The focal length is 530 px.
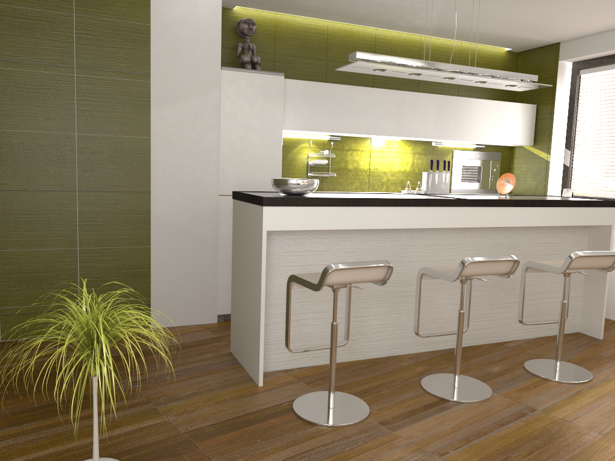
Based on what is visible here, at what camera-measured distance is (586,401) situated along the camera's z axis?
313 cm

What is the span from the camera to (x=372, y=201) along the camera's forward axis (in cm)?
333

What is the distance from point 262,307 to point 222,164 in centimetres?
159

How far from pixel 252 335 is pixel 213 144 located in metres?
1.69

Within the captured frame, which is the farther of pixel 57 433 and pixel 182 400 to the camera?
pixel 182 400

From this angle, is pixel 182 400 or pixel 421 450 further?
pixel 182 400

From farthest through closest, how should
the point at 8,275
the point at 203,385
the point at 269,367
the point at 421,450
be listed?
the point at 8,275
the point at 269,367
the point at 203,385
the point at 421,450

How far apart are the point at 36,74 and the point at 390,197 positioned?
102 inches

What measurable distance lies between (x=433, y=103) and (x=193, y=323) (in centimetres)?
306

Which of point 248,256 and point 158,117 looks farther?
point 158,117

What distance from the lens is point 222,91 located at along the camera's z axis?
13.9ft

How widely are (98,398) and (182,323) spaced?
140 centimetres

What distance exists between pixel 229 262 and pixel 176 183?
2.53ft

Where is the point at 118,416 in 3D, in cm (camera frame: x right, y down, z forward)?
(-98, 96, 275)

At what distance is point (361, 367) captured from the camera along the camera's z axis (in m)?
3.55

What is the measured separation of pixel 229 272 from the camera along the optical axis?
443 centimetres

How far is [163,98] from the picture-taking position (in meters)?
4.05

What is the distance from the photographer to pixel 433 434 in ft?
8.76

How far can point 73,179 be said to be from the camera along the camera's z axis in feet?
12.7

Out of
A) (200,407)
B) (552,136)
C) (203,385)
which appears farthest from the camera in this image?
(552,136)

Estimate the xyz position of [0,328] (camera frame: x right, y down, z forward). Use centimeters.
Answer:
(-219, 70, 380)

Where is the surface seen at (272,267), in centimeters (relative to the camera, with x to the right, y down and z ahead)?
(-22, 23, 335)

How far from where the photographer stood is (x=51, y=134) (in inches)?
149
